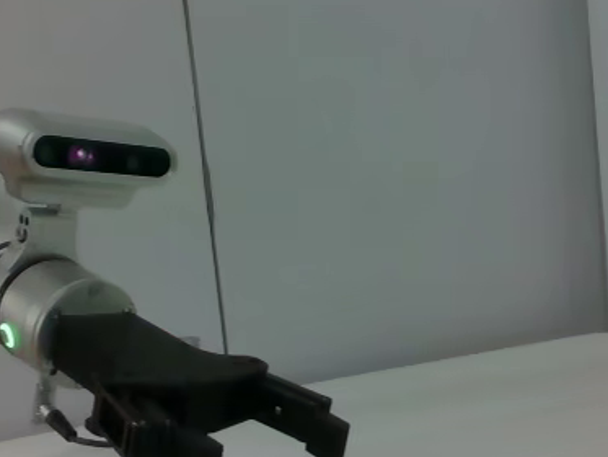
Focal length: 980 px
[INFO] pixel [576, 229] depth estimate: 92.9 cm
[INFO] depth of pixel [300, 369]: 85.1 cm
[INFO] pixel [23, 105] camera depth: 74.3 cm
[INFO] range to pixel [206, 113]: 79.1 cm
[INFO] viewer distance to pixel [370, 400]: 75.8 cm
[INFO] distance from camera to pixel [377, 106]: 84.4 cm
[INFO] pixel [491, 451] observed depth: 62.6 cm
